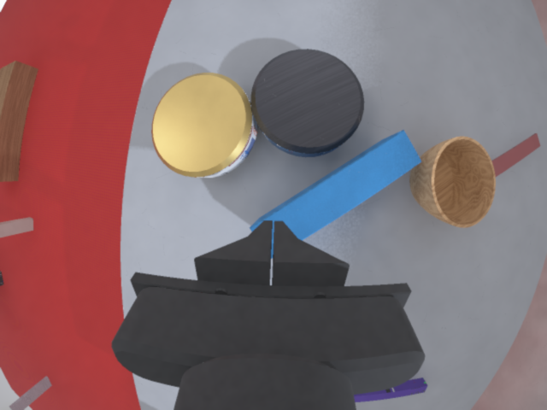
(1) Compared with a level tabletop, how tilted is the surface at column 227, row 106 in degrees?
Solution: 0
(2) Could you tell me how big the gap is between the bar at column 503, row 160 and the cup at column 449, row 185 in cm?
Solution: 3.2
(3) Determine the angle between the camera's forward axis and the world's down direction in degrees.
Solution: 7
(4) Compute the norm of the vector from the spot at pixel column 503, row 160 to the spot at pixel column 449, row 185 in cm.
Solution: 8.7
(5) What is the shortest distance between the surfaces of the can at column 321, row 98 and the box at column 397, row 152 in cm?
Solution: 1.4
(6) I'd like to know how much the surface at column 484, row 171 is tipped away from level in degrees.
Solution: 87
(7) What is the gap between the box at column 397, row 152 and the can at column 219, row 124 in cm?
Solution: 4.6
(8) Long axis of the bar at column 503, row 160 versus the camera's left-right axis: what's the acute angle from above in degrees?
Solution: 24
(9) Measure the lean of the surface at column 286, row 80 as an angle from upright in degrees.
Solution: 90
